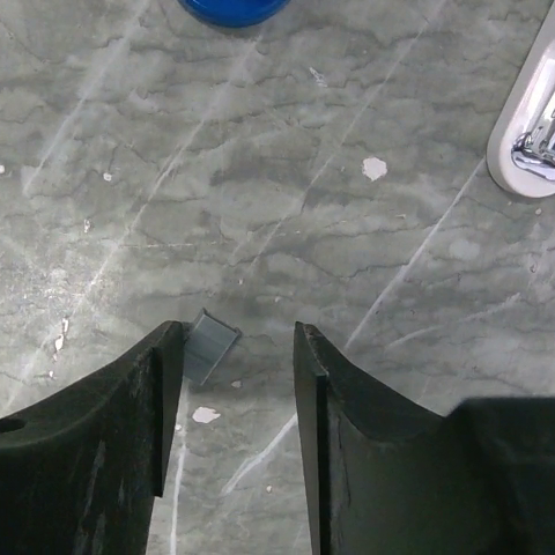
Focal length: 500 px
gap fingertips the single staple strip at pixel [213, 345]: 1.3 cm
